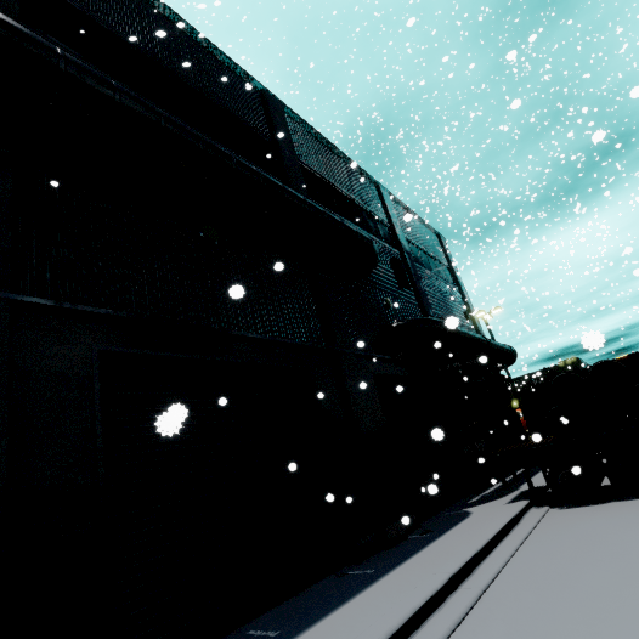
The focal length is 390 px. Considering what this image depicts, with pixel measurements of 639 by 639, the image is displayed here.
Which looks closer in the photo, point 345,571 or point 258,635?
point 258,635

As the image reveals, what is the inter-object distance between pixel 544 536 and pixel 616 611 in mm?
3820

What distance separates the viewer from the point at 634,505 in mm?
8152

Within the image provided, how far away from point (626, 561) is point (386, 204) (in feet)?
56.2

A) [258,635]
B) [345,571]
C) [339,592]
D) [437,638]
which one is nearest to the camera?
[437,638]

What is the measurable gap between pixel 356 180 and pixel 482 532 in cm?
1527

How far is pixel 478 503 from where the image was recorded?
38.5ft

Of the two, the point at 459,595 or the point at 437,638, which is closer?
the point at 437,638

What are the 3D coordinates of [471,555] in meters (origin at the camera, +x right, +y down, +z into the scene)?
(2.62, 4.06, 6.51)

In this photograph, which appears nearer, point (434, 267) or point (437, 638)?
point (437, 638)

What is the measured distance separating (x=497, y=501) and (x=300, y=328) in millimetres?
7829

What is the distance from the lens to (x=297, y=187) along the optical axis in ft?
42.0

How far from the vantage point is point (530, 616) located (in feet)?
14.7

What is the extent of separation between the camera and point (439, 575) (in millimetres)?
5819

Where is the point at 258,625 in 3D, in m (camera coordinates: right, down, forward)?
(-0.94, 4.67, 5.68)

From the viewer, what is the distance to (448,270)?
83.7ft

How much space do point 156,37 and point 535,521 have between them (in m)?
15.3

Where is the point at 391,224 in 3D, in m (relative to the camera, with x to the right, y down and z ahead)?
(3.51, -4.65, 19.35)

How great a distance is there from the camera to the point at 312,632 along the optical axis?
192 inches

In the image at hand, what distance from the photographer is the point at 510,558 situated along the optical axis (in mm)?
6713

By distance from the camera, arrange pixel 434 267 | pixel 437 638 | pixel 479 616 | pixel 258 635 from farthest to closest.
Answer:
1. pixel 434 267
2. pixel 258 635
3. pixel 479 616
4. pixel 437 638

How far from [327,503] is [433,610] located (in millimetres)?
3587

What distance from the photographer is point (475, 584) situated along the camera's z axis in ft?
18.7
